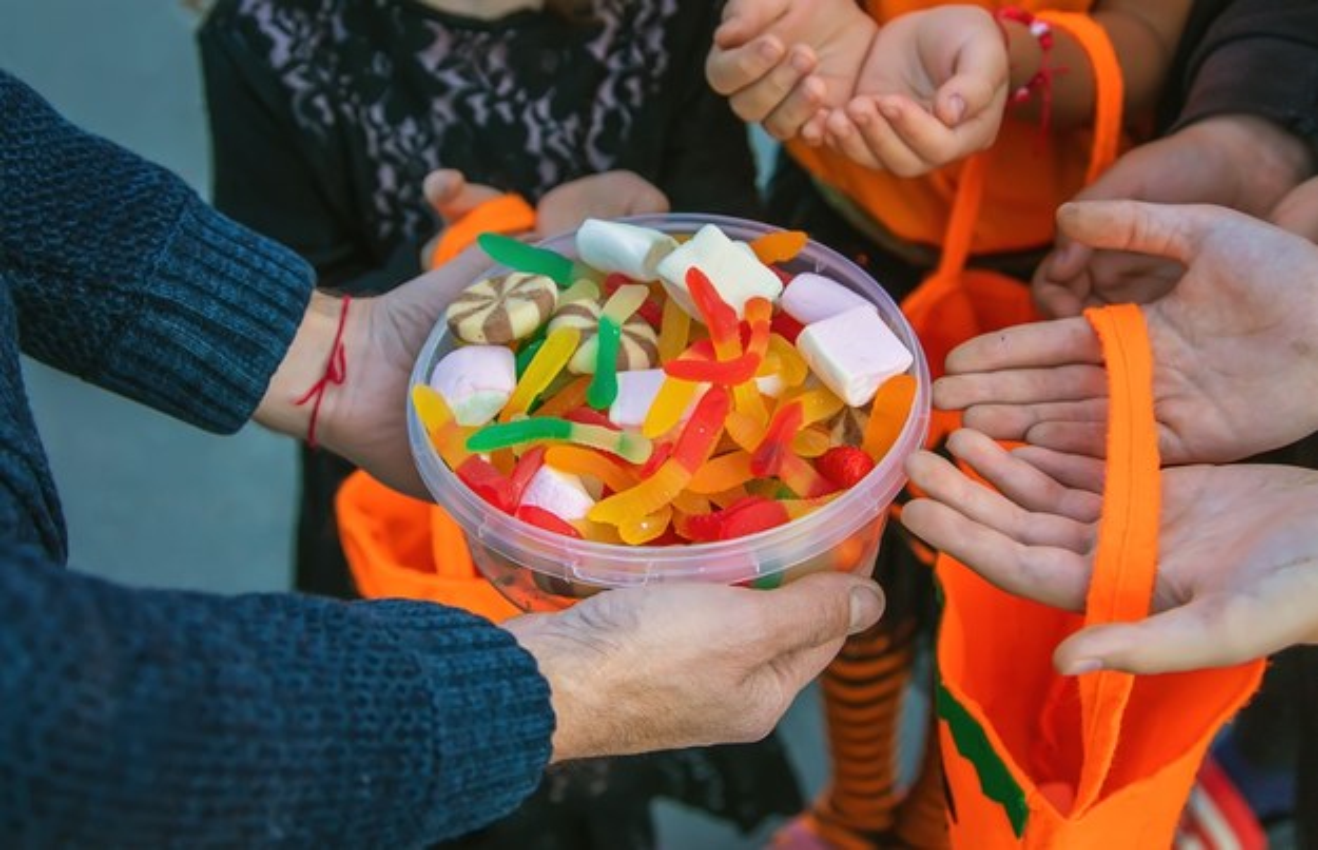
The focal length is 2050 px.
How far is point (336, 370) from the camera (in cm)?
82.2
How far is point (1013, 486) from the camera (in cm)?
72.0
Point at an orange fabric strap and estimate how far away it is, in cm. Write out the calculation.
Position in the image: (1122, 528)
Edge pixels: (1093, 802), (1135, 308)
Size in the image = √((1135 − 1093)² + (802 − 308)²) = 496 px
Real size ≈ 16.5 cm
Distance = focal length × real size / size in the image = 2050 × 16.5 / 496 = 68.2 cm
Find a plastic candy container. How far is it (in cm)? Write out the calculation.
Position in the image: (665, 410)
Edge pixels: (408, 422), (926, 393)
Size in the image = √((926 − 408)² + (422 − 393)²) = 519 px
Real size ≈ 18.4 cm
Distance = focal length × real size / size in the image = 2050 × 18.4 / 519 = 72.7 cm
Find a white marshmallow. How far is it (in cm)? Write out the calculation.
Position in the image: (718, 271)
Edge pixels: (661, 260), (781, 283)
Size in the image = √((781 − 661)² + (283 − 260)²) = 122 px
Real size ≈ 4.4 cm
Distance = focal length × real size / size in the image = 2050 × 4.4 / 122 = 73.9 cm
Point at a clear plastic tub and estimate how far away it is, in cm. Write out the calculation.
Position in the image: (724, 559)
Edge pixels: (467, 538), (926, 420)
Size in the image = √((926 − 467)² + (538 − 420)²) = 474 px
Real size ≈ 16.2 cm
Distance = focal length × real size / size in the image = 2050 × 16.2 / 474 = 70.1 cm
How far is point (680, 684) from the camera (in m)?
0.680
